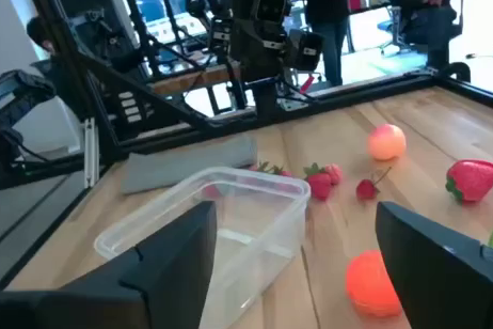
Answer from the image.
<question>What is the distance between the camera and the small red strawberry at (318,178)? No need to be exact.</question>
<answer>Approx. 442 millimetres</answer>
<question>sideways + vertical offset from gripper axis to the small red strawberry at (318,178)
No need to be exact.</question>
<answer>47 millimetres right, 126 millimetres down</answer>
